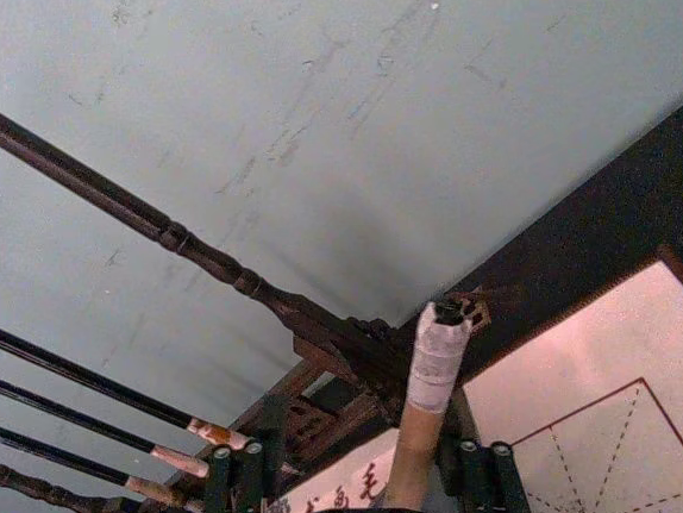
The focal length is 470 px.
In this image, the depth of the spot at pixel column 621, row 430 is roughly 0.213 m.
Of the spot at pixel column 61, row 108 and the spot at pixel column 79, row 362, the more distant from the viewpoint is the spot at pixel column 79, row 362.
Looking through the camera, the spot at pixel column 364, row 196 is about 0.332 m away.
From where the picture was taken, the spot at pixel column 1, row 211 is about 0.336 m away.
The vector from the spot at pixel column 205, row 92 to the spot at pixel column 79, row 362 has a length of 0.303 m.
